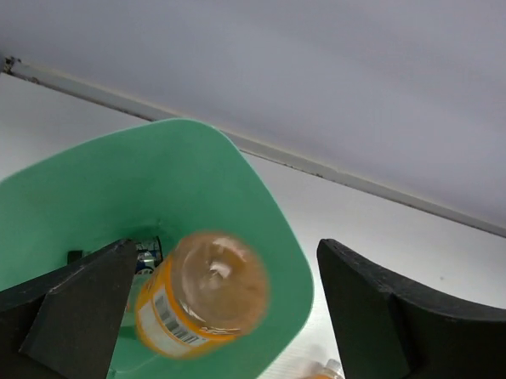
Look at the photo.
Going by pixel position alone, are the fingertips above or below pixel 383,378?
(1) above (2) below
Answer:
1
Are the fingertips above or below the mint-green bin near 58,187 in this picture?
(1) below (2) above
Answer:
1
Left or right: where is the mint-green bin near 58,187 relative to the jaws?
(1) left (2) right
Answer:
1
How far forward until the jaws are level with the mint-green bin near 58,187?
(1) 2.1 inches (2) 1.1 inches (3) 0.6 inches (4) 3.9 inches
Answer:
4
